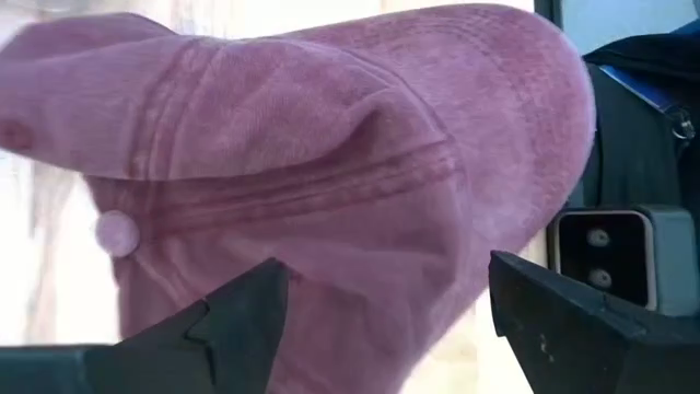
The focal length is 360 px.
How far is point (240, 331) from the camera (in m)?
0.07
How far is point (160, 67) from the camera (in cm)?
10.6
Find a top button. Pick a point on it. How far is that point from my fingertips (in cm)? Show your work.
Where the fingertips would meet: pixel (385, 262), depth: about 11.0 cm
Top button: pixel (113, 232), depth: about 12.1 cm
Ahead = object depth - fingertip depth = 12.1 - 11.0 = 1.1 cm
Right of the fingertips: about -9.3 cm
Down from the fingertips: about -0.8 cm
Distance = sqrt(ahead^2 + right^2 + down^2) = sqrt(1.1^2 + (-9.3)^2 + (-0.8)^2) = 9.4 cm
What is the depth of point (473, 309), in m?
0.17
